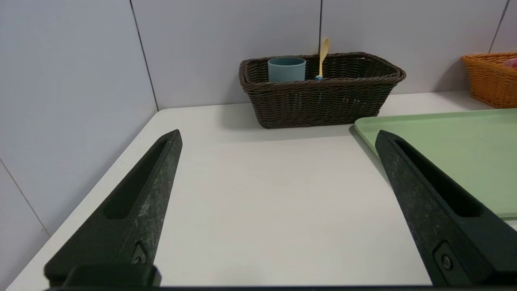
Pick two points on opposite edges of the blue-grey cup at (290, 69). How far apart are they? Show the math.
Actual span ≈ 6.7 cm
Opposite edges: (268, 69), (305, 69)
Span in the image = 305 − 268 = 37 px
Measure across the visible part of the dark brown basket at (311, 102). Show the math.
Actual span ≈ 25.3 cm
Opposite edges: (247, 94), (394, 85)
Span in the image = √((394 − 247)² + (94 − 85)²) = 147 px
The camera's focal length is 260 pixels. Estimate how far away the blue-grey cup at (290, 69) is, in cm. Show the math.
Depth = focal length × actual span / span in the image = 260 × 6.7 / 37 = 47.1 cm
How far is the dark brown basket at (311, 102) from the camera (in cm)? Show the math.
Depth = focal length × actual span / span in the image = 260 × 25.3 / 147 = 44.7 cm
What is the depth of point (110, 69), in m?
0.462
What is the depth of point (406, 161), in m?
0.095
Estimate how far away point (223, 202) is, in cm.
33.6
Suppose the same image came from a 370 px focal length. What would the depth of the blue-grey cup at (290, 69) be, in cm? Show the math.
Depth = focal length × actual span / span in the image = 370 × 6.7 / 37 = 67.0 cm
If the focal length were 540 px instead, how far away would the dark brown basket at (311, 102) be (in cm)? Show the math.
Depth = focal length × actual span / span in the image = 540 × 25.3 / 147 = 92.9 cm
